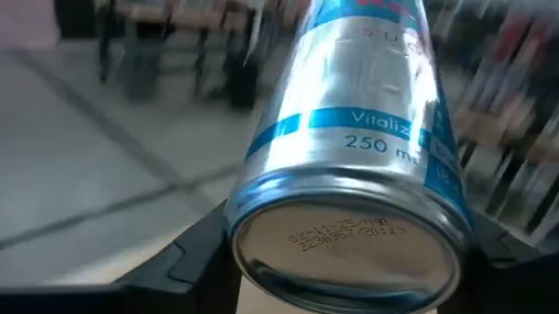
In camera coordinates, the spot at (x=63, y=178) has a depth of 203.8 cm.
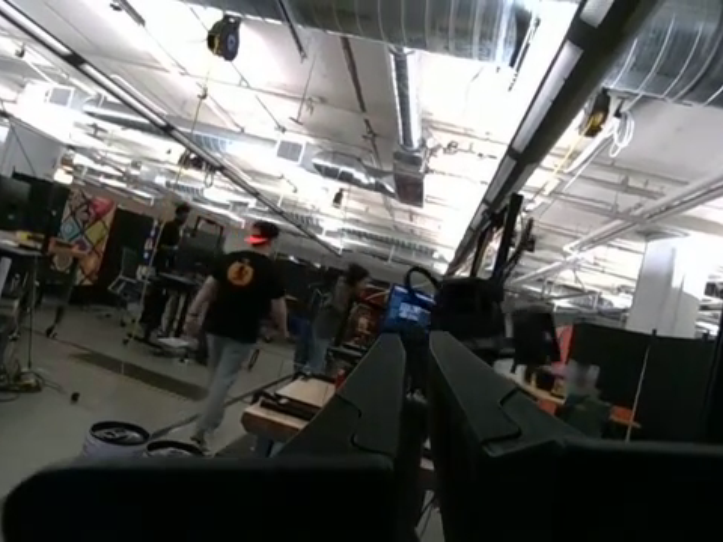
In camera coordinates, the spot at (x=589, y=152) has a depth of 363.7 cm.
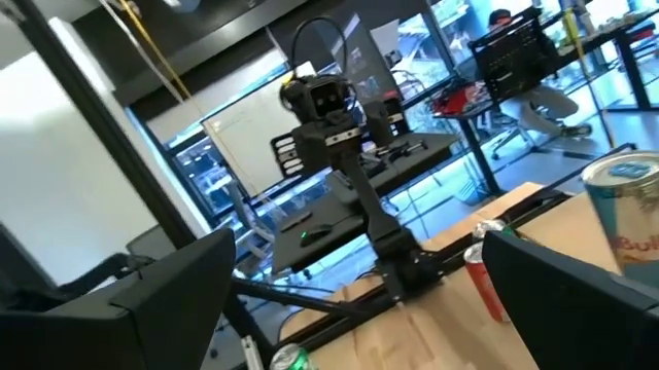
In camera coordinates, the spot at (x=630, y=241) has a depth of 25.9 cm.
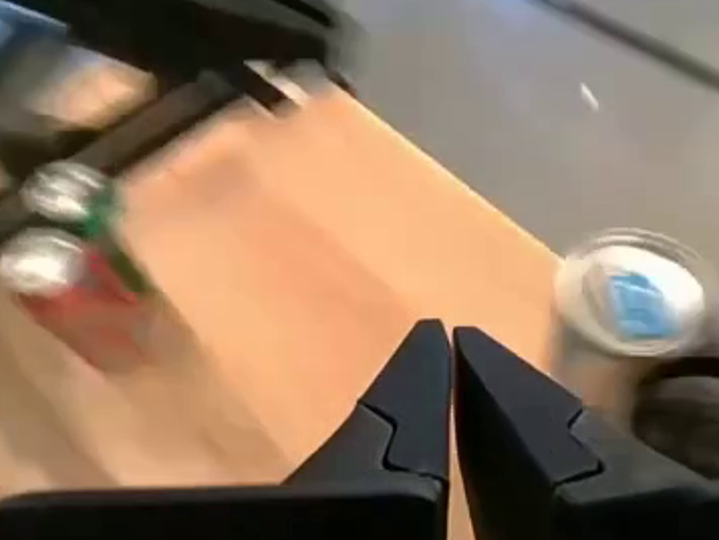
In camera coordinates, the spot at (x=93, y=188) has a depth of 51.5 cm.
